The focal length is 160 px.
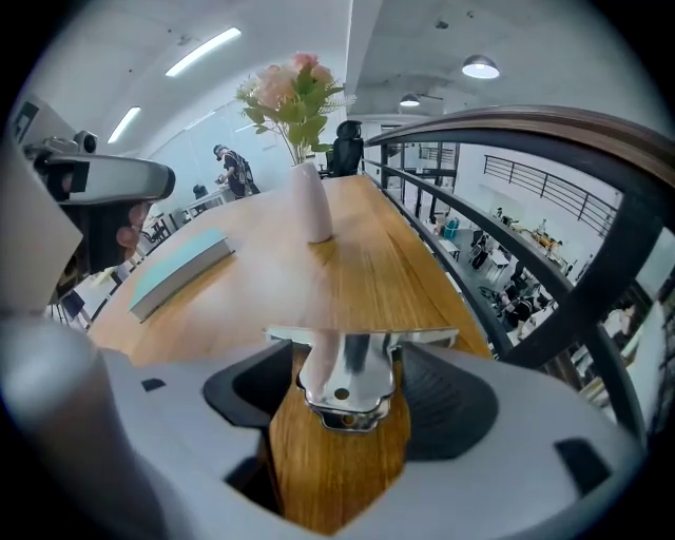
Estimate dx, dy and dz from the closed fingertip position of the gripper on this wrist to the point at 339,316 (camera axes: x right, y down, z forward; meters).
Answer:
(0.004, -0.001, 0.049)

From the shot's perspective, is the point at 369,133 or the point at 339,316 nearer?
the point at 339,316

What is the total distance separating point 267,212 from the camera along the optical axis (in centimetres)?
44.8

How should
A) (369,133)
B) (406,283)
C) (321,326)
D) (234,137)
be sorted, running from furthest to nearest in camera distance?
(369,133) > (234,137) > (406,283) > (321,326)

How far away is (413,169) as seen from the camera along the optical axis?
461.6 cm

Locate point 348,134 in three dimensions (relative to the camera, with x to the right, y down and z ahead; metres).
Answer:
(0.059, -1.206, 1.209)

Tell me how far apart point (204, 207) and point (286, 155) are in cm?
212.7

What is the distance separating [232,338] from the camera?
14.5cm

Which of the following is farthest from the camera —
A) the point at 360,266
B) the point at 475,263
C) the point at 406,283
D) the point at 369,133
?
the point at 369,133

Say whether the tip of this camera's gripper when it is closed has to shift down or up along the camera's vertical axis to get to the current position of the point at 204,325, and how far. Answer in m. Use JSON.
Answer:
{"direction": "down", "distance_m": 0.024}

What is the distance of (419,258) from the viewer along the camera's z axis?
0.680 feet

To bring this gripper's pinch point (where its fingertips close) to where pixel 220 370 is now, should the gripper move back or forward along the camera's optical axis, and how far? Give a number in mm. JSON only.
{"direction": "back", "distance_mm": 64}

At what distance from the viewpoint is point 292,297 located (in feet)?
0.595

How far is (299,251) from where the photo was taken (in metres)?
0.256

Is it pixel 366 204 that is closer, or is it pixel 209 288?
pixel 209 288

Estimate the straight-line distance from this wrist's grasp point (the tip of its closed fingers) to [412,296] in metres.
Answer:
0.103

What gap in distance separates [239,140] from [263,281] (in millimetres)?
3790

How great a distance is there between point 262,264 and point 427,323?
0.245 m

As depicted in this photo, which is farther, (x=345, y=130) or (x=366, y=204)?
(x=345, y=130)

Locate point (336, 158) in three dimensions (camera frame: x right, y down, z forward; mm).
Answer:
(-48, -1012, 1330)

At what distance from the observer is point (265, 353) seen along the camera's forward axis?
0.211 feet

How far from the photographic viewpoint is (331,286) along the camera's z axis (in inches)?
7.43

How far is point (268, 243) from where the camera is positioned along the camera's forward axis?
0.964 feet

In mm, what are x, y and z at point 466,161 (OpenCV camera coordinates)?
(4271, -3557, 3991)

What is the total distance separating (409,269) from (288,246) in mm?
203

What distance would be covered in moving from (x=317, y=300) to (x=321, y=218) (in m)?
0.132

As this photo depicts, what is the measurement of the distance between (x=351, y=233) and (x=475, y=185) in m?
6.487
